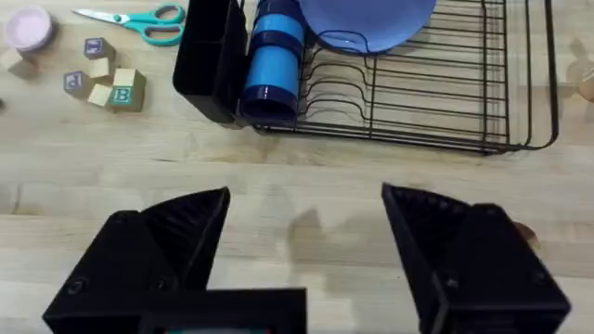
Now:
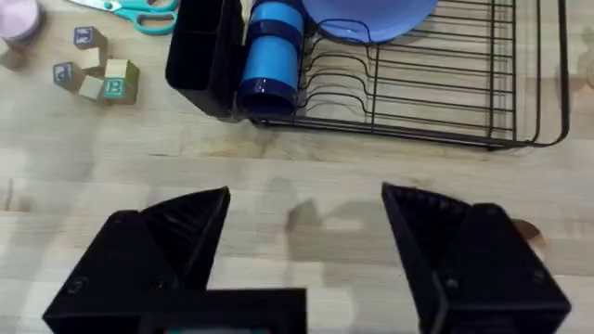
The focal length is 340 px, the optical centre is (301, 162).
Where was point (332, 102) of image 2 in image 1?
[332, 109]
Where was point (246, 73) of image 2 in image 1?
[249, 81]
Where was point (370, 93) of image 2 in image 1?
[368, 100]
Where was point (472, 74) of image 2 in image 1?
[466, 83]
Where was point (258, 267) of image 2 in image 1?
[260, 269]
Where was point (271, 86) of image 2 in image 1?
[273, 93]
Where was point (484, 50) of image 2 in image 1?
[477, 60]
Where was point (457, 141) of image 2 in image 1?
[452, 146]
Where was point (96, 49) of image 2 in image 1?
[106, 59]
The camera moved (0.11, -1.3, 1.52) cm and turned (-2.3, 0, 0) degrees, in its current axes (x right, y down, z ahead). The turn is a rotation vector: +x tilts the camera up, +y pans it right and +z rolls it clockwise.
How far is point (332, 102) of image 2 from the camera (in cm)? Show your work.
In image 1: (332, 109)
Lens distortion: small
With the camera's turn undone = (332, 109) rotated by (2.3, 0, 0) degrees = (332, 95)
Disparity in y = 95 - 102 = -7 px, too small to triangulate
Depth ≈ 49.7 cm
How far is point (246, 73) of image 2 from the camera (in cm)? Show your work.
In image 1: (249, 81)
Lens distortion: small
With the camera's turn undone = (249, 81) rotated by (2.3, 0, 0) degrees = (248, 66)
Disparity in y = 66 - 73 = -7 px, too small to triangulate
Depth ≈ 42.0 cm
